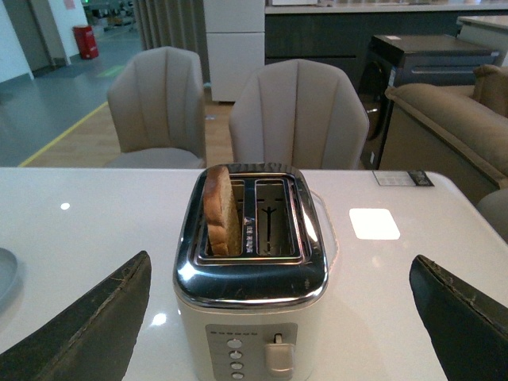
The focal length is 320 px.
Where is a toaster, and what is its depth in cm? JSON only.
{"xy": [249, 305], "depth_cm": 27.1}
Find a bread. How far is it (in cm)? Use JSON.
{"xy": [219, 205], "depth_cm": 33.5}
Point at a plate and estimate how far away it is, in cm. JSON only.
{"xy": [8, 259], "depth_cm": 56.1}
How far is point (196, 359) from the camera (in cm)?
33.7
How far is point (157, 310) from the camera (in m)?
0.478
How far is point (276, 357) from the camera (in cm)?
29.5
